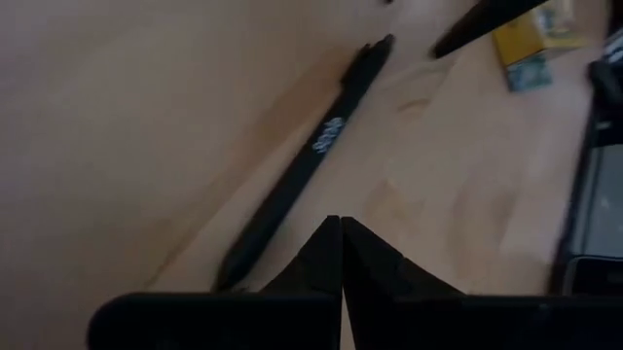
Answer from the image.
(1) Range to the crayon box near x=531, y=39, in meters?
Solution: About 0.211 m.
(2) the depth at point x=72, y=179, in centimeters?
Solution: Its depth is about 9.2 cm.
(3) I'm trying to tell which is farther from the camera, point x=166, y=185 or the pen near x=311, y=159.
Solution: The pen near x=311, y=159 is farther.
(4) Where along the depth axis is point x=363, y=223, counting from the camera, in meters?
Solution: That's 0.143 m.
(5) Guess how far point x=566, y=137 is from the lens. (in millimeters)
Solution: Somewhere near 264 mm.
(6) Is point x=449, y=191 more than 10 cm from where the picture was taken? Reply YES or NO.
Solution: YES
